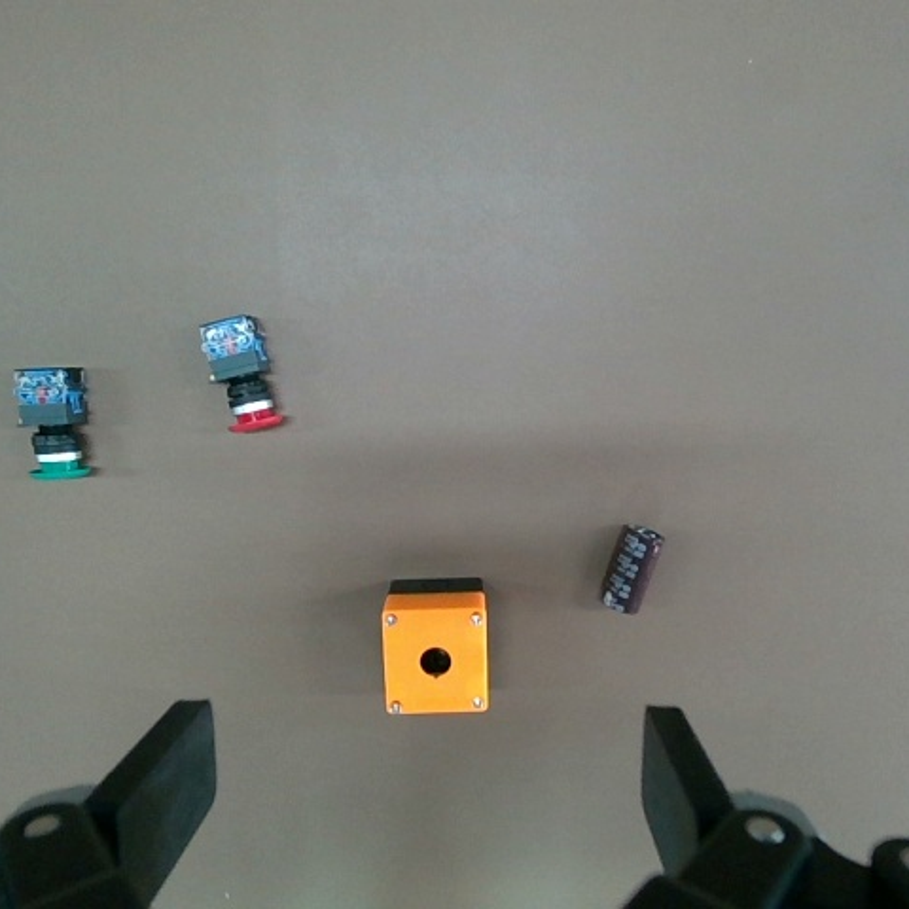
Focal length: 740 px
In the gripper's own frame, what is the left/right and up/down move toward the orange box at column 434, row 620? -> 2.0 cm to the left and 9.2 cm down
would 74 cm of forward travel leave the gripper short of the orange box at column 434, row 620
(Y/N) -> N
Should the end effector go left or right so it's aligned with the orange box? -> left
